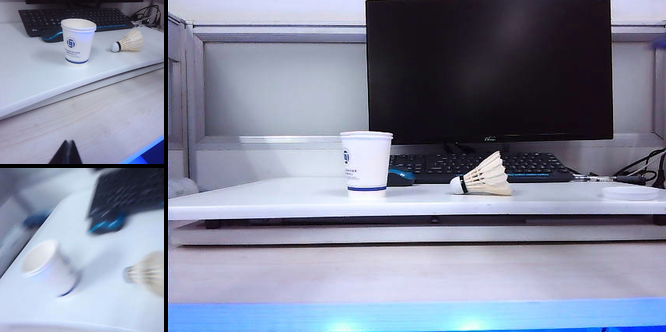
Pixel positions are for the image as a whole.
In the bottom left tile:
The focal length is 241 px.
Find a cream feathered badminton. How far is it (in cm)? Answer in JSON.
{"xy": [155, 273], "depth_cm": 35.5}
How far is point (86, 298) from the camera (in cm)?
40.8
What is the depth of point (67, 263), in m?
0.420
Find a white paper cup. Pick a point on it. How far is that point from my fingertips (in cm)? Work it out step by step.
Where the fingertips would meet: pixel (90, 331), depth ~ 9.6 cm
White paper cup: pixel (49, 268), depth ~ 38.1 cm
Forward = object depth - fingertip depth = 38.1 - 9.6 = 28.5 cm
Right of the fingertips ~ -9.2 cm
Down from the fingertips ~ 1.1 cm
Total distance = sqrt(forward**2 + right**2 + down**2) = sqrt(28.5**2 + (-9.2)**2 + 1.1**2) = 30.0 cm
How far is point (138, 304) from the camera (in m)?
0.345
